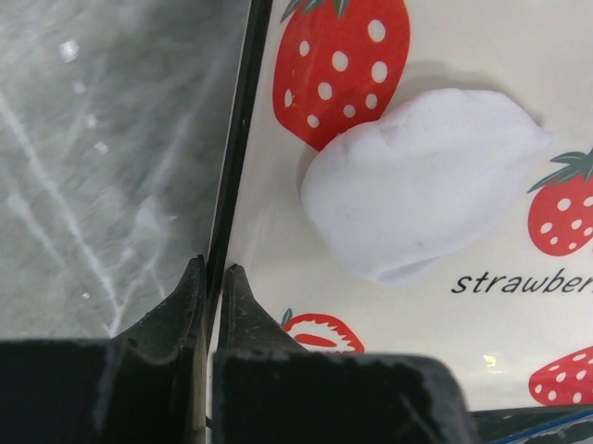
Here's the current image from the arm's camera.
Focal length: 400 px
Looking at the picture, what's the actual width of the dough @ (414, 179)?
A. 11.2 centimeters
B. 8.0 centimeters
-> B
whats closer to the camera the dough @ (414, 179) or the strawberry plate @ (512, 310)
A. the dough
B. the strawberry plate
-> A
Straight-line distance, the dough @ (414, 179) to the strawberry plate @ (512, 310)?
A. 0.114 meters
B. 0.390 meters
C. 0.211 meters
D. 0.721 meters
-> A
